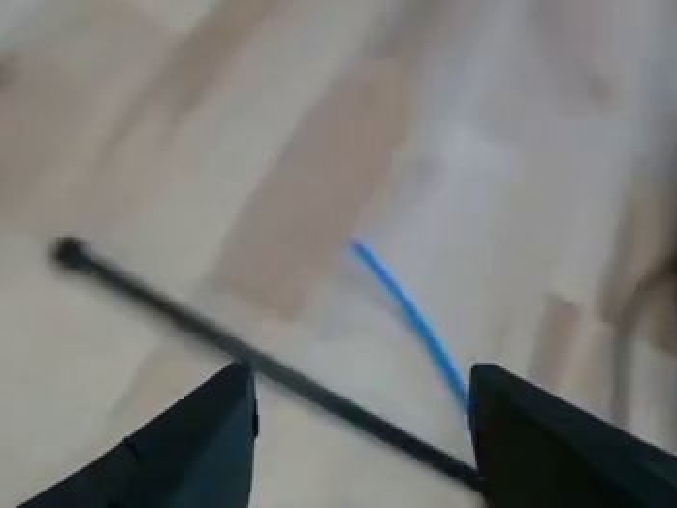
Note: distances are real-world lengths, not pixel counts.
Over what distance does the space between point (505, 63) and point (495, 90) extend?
0.014 metres

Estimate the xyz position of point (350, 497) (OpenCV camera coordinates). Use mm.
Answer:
(3, 61, 154)

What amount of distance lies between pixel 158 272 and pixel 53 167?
0.043 metres

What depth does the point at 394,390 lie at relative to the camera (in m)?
0.168

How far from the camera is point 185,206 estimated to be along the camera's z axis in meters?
0.178

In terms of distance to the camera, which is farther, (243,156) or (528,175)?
(528,175)

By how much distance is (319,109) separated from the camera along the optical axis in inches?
7.96

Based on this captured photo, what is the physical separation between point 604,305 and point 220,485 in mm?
151

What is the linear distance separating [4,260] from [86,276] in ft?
0.070

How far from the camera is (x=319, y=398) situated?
0.163 metres

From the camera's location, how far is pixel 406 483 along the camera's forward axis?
15.9 centimetres

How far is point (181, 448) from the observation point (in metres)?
0.071

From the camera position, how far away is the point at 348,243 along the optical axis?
0.604ft

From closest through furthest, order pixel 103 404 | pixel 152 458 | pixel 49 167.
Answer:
1. pixel 152 458
2. pixel 103 404
3. pixel 49 167

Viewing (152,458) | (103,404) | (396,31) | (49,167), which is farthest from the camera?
(396,31)

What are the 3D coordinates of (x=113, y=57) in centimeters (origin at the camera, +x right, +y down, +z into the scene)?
(-7.0, -6.1, 19.4)

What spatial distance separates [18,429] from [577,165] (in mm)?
186

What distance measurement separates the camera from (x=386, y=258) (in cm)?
18.5

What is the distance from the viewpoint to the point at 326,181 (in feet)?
0.628

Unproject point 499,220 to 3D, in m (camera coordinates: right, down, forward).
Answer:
(0.050, -0.010, 0.199)

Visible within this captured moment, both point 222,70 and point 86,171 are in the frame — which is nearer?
point 86,171

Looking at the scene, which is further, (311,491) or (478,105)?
(478,105)

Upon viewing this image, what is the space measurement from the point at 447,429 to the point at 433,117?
0.102m
